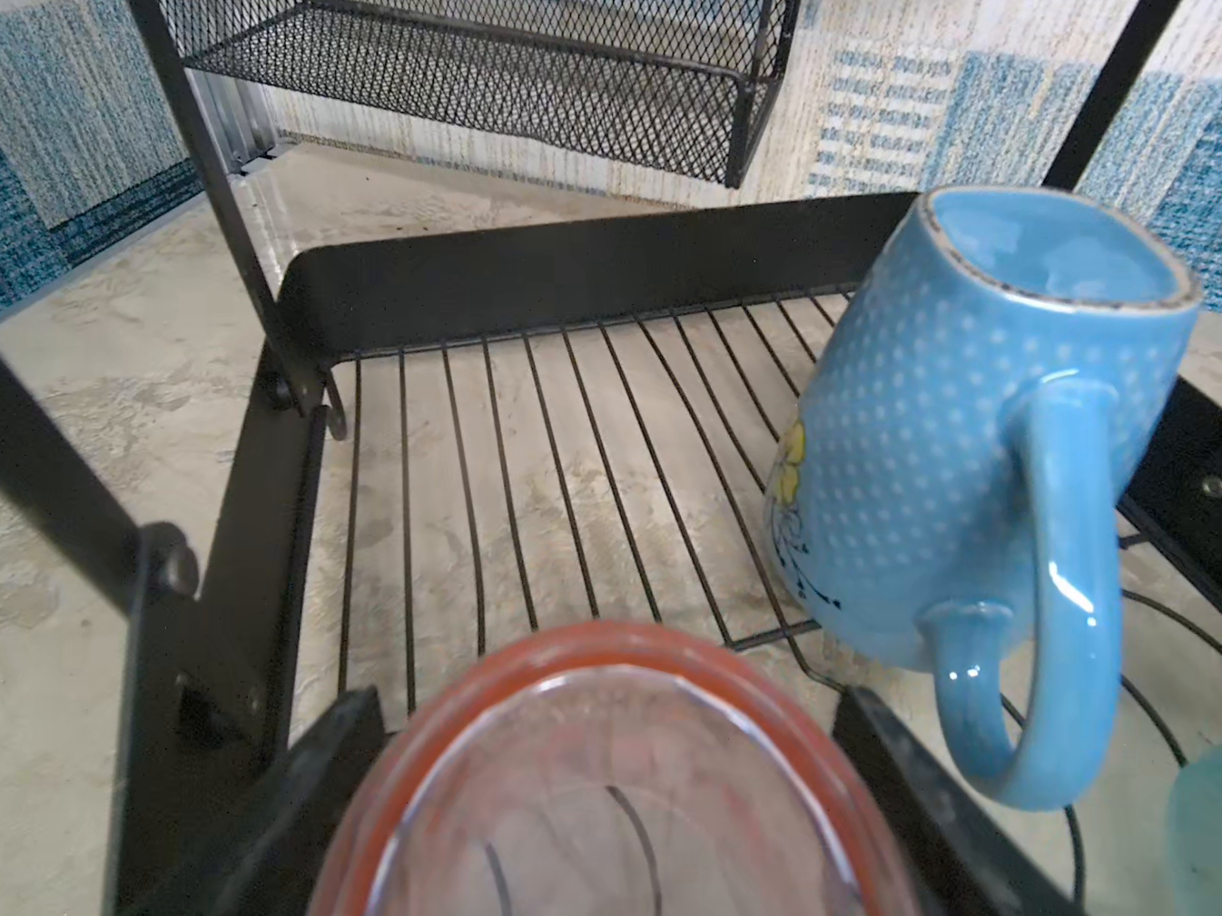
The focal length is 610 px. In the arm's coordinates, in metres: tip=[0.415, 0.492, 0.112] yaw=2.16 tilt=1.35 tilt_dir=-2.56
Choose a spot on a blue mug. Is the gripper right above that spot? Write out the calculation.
Blue mug: at (987, 395)
Spot straight below the gripper: (595, 912)
Error right in the picture ≈ 0.077 m
Error up in the picture ≈ 0.056 m
Picture right, in the arm's axes = (cos(yaw), sin(yaw)) = (cos(2.16), sin(2.16)) = (-0.556, 0.831)
Picture up, in the arm's axes = (-sin(yaw), cos(yaw)) = (-0.831, -0.556)
Move = error right * picture right + error up * picture up = 0.077 * (-0.556, 0.831) + 0.056 * (-0.831, -0.556) = (-0.089, 0.033) m
Target = tip + move = (0.415, 0.492) + (-0.089, 0.033) = (0.326, 0.525) m
Distance to move = sqrt((-0.089)^2 + 0.033^2) = 0.095 m
Lined up (within 0.02 m)? 0.095 >= 0.02, so no
